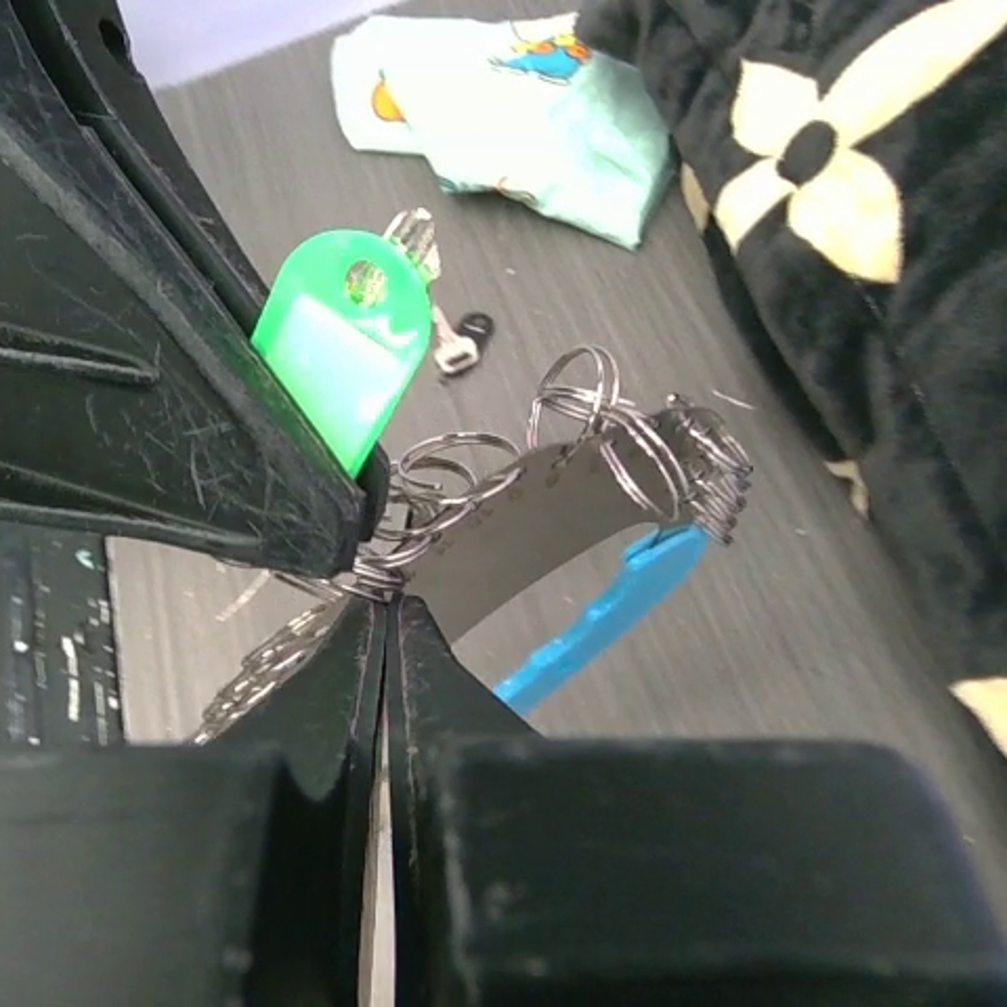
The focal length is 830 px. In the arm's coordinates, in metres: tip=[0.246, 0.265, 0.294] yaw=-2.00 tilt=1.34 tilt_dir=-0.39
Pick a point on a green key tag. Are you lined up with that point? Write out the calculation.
Green key tag: at (347, 355)
Where the gripper would land if lowered straight down: (385, 611)
Gap right in the image ≈ 0.004 m
Gap up in the image ≈ 0.017 m
Image right, in the arm's axes = (cos(yaw), sin(yaw)) = (cos(-2.00), sin(-2.00)) = (-0.416, -0.909)
Image up, in the arm's axes = (-sin(yaw), cos(yaw)) = (0.909, -0.416)
Move = gap right · image right + gap up · image up = 0.004 · (-0.416, -0.909) + 0.017 · (0.909, -0.416) = (0.014, -0.011) m
Goal = tip + move = (0.246, 0.265) + (0.014, -0.011) = (0.260, 0.254) m
Length of the move = √(0.014² + (-0.011)²) = 0.018 m
Lined up (within 0.02 m)? 0.018 < 0.02, so yes
